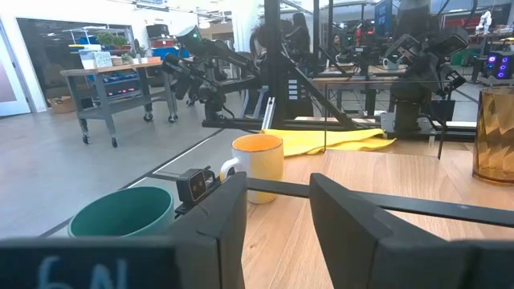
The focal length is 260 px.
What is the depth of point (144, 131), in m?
4.07
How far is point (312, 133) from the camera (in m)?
0.73
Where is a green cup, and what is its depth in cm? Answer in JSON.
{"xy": [131, 213], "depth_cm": 27.4}
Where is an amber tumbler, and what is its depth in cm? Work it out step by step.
Position in the image: (493, 156)
Edges: (493, 87), (493, 182)
Span in pixels = 182 - 87 = 95 px
True span ≈ 16.5 cm
Depth = focal length * true span / span in pixels = 260 * 16.5 / 95 = 45.2 cm
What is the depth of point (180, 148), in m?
3.26
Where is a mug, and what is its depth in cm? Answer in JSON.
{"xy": [255, 151], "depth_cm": 40.6}
